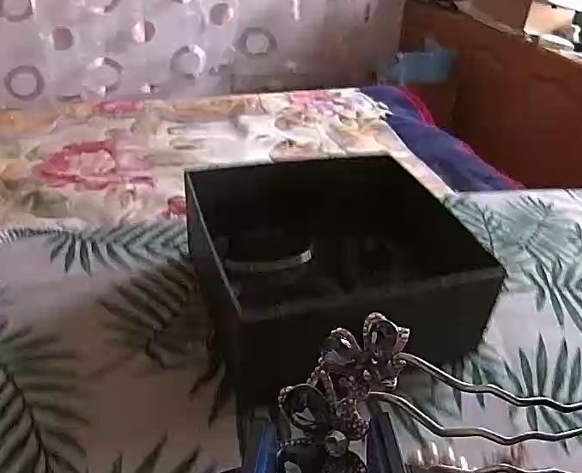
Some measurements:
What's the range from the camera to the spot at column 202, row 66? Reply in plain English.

2.02 m or so.

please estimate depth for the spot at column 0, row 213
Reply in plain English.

I'd say 0.86 m.

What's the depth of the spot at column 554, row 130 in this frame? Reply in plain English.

I'd say 1.50 m.

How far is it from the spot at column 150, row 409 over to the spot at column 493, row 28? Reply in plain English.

Close to 1.84 m.

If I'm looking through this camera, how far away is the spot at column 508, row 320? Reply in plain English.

About 0.28 m from the camera.

